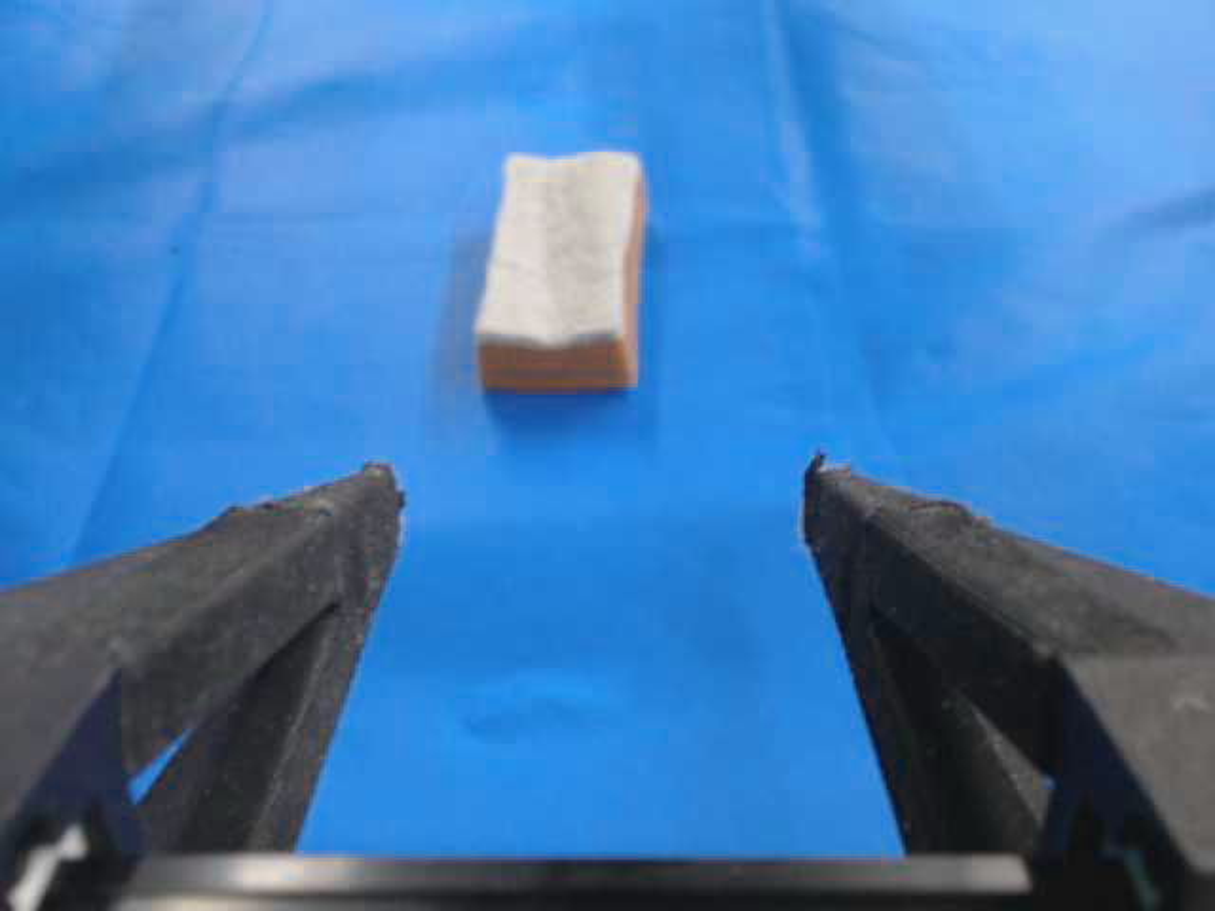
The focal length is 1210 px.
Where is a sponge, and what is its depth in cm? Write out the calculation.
Pixel: (564, 272)
Edge pixels: (487, 269), (641, 276)
Span in the image = √((641 − 487)² + (276 − 269)²) = 154 px
Real span ≈ 6.1 cm
Distance from the camera = focal length × real span / span in the image = 1210 × 6.1 / 154 = 47.9 cm
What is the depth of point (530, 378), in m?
0.448
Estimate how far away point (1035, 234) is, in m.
0.492
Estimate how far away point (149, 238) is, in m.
0.528
